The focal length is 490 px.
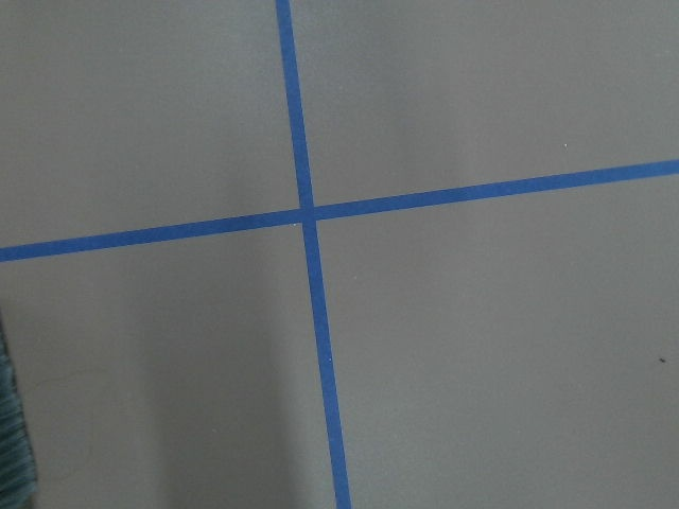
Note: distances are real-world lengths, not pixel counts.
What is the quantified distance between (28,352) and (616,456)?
1.369 feet

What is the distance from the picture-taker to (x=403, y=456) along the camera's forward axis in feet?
1.117

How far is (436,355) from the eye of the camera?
34.2cm

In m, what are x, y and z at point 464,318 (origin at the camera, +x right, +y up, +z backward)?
(0.086, -0.046, -0.342)

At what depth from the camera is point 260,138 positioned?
345 millimetres

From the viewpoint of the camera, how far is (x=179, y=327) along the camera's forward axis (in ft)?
1.126

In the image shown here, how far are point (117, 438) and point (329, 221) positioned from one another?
21.2 centimetres

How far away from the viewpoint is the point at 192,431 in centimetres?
34.2

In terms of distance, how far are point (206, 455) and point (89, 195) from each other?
0.655ft

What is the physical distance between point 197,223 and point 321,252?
9.0 centimetres

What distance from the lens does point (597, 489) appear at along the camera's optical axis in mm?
339

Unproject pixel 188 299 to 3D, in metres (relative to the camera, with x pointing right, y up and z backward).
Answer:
(-0.107, -0.033, -0.344)

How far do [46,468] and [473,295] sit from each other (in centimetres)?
32.3

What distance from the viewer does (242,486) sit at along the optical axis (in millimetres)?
341

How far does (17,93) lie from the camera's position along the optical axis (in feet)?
1.137

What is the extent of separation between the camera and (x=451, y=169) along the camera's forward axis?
1.128ft

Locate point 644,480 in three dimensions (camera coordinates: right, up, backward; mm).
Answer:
(211, -159, -339)

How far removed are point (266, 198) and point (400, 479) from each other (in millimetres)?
217
